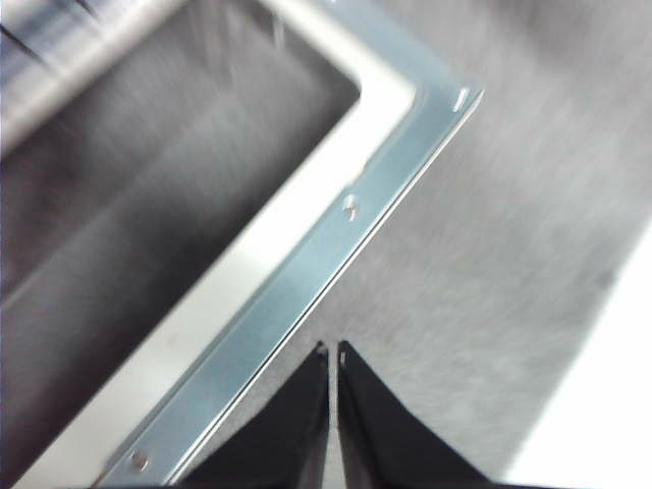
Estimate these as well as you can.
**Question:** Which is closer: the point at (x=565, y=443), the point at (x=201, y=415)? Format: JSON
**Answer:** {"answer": "point at (x=201, y=415)"}

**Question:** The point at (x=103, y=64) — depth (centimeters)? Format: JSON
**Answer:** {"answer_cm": 23}

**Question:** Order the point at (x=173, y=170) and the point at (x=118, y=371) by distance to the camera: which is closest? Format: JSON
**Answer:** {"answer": "point at (x=118, y=371)"}

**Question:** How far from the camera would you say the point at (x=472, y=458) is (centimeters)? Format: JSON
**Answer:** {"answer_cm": 22}

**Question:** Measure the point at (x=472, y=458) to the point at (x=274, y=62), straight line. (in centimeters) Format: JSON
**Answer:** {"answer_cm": 22}

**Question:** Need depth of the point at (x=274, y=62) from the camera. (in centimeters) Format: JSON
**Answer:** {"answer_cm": 25}

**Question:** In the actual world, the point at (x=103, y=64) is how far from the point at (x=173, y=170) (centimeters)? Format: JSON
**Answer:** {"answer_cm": 6}

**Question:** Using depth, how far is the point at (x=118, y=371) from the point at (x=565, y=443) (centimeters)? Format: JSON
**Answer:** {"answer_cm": 21}

